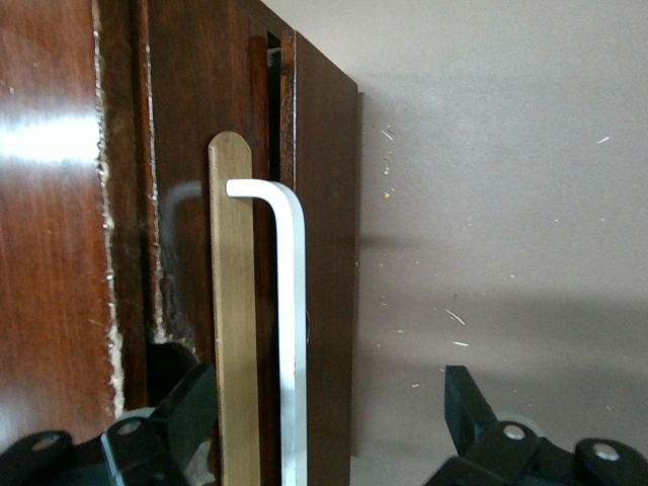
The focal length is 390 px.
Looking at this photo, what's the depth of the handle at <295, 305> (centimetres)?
16.8
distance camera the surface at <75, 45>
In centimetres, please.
12.2
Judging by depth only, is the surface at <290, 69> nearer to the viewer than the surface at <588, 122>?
yes
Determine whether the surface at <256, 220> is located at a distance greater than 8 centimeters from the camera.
yes
